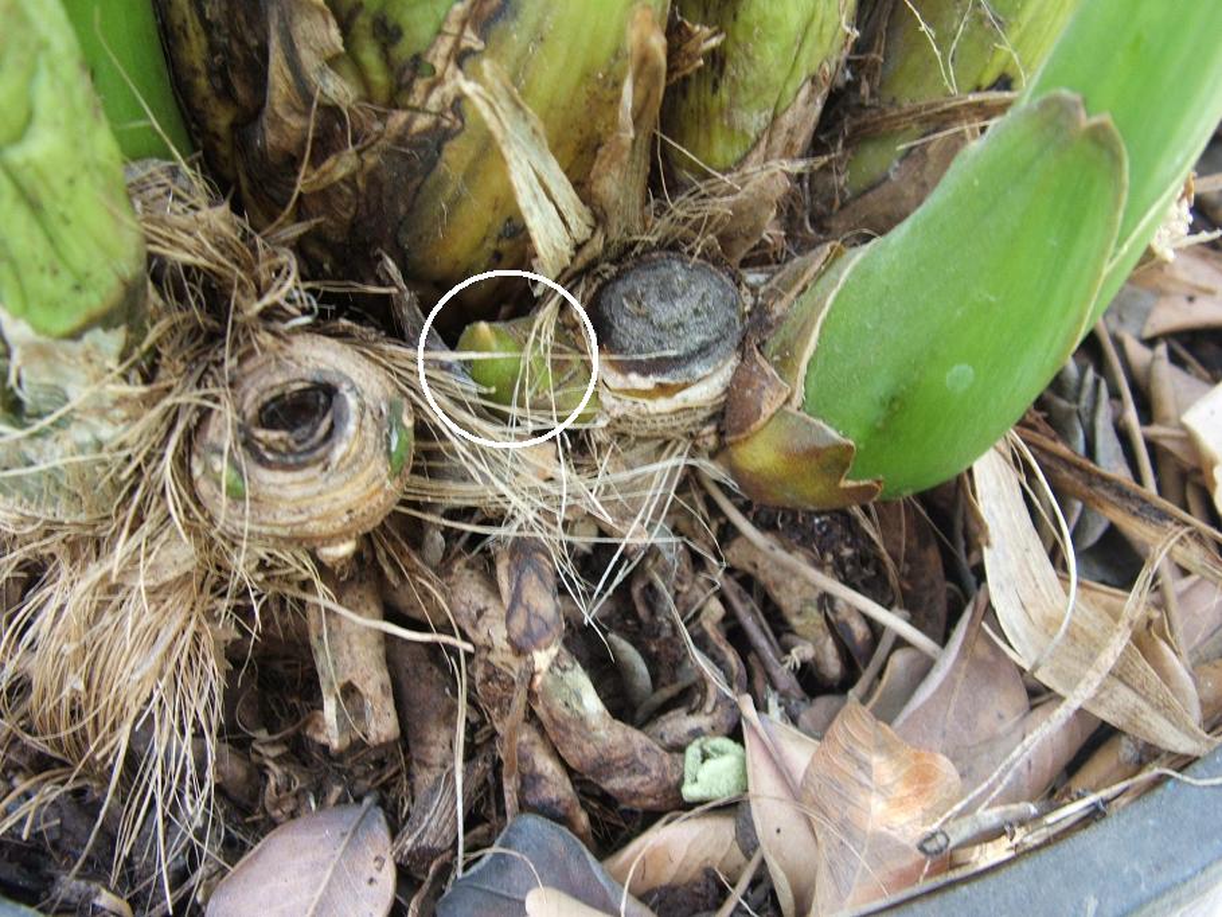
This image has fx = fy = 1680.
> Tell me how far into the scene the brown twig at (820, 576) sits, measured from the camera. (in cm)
45.6 cm
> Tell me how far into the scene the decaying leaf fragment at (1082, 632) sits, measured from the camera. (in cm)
44.3 cm
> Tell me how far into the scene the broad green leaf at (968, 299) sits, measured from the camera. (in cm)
37.8 cm
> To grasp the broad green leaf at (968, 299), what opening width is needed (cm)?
4.9 cm
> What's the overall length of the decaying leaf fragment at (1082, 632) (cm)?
9.4 cm
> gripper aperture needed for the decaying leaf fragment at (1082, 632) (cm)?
2.3 cm
